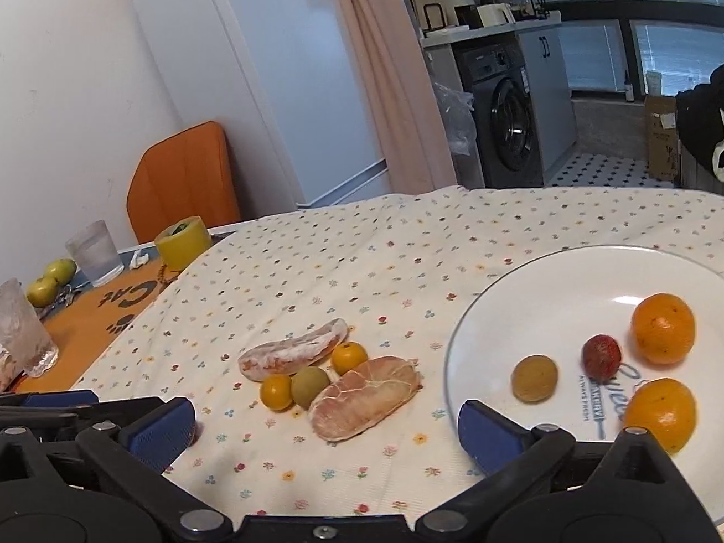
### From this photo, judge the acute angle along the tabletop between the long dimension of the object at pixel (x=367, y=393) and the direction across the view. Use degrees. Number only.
34

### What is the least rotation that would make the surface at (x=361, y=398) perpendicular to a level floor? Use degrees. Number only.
62

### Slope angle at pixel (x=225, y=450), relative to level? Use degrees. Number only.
0

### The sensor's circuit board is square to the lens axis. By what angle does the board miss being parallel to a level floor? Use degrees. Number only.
60

